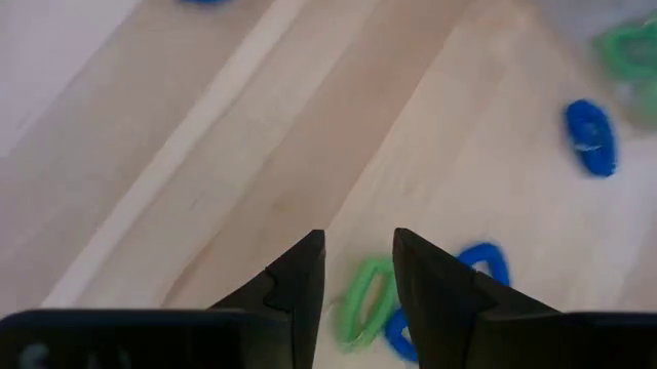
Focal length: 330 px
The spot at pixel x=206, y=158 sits 17.1cm from the camera.
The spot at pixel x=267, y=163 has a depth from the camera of 18.0cm.
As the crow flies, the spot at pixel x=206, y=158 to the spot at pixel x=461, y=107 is 16.0cm.
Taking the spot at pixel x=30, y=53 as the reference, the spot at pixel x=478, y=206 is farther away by 7.0cm.
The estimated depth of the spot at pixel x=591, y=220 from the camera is 25.0cm.
